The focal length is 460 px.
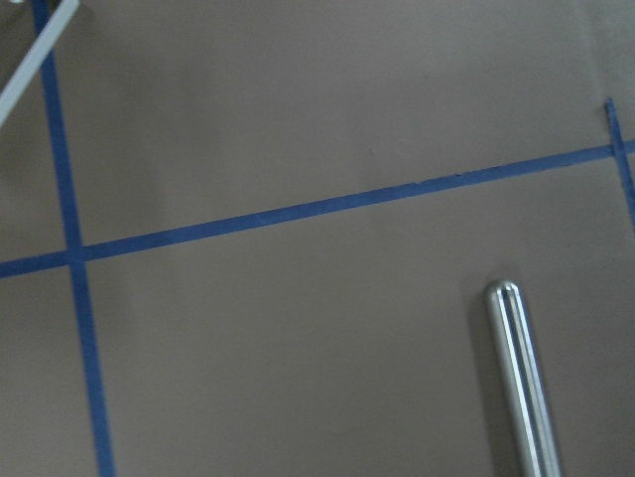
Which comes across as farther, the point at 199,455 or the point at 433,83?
the point at 433,83

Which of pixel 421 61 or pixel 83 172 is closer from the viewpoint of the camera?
pixel 83 172

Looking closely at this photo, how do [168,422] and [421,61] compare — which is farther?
[421,61]

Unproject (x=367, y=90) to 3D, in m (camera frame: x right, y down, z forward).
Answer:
(0.036, -0.109, 0.335)

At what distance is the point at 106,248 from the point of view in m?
0.30

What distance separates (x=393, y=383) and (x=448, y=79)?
0.23 meters

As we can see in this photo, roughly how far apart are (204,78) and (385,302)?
0.655ft

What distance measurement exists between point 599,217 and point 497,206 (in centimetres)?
8.3

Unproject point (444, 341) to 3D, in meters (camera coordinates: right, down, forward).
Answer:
(0.089, 0.070, 0.325)

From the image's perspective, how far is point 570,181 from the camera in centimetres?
35.0

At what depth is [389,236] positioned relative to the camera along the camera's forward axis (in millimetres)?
327

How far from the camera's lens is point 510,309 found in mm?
332

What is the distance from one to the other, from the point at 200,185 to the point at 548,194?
25.5 centimetres

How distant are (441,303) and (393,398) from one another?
7.4 centimetres

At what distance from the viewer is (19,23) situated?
305mm

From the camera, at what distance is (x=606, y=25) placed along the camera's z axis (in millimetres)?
369

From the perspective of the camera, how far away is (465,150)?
341 mm

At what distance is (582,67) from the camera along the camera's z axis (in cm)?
36.2

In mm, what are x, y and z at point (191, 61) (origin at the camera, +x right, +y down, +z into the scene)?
(-87, -124, 319)

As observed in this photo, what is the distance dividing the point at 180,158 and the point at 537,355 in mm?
287

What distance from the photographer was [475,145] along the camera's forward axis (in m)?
0.34
